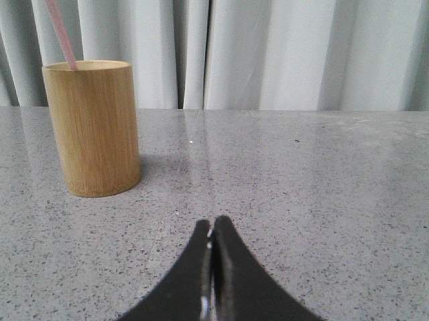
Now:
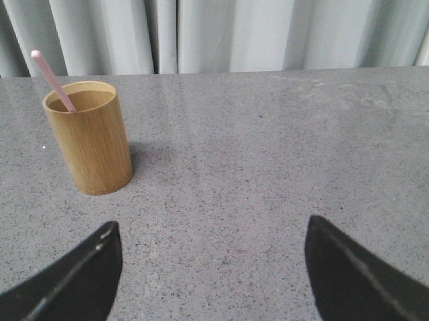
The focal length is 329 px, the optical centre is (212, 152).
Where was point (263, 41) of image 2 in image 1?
[296, 79]
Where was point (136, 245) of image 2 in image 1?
[129, 251]
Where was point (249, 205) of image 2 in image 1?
[291, 217]
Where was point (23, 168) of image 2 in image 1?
[10, 170]
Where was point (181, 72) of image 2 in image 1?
[206, 108]
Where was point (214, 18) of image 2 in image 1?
[244, 53]
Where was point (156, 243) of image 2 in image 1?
[158, 250]
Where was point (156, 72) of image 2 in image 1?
[180, 107]
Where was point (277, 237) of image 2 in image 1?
[336, 254]
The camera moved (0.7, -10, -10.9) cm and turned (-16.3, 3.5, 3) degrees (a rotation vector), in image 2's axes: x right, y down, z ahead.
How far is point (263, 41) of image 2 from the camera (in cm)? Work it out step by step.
Match in image 1: (296, 79)
Lens distortion: small
With the camera's turn undone = (296, 79) rotated by (16.3, -3.5, -3) degrees = (276, -31)
Disparity in y = -31 - 41 = -72 px
Pixels from centre = -31 - 152 = -183 px
Depth = (focal length * move down - pixels from centre * move ahead) / disparity = (329 * (-10) - (-183) * (-10.9)) / (-72) = (-3290 - 1994.7) / (-72) = -5284.7 / (-72) = 73.4 cm
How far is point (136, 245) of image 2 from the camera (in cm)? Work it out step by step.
Match in image 1: (129, 251)
Lens distortion: small
With the camera's turn undone = (129, 251) rotated by (16.3, -3.5, -3) degrees = (114, 160)
Disparity in y = 160 - 245 = -85 px
Pixels from centre = 160 - 152 = 8 px
Depth = (focal length * move down - pixels from centre * move ahead) / disparity = (329 * (-10) - 8 * (-10.9)) / (-85) = (-3290 - (-87.2)) / (-85) = -3202.8 / (-85) = 37.7 cm
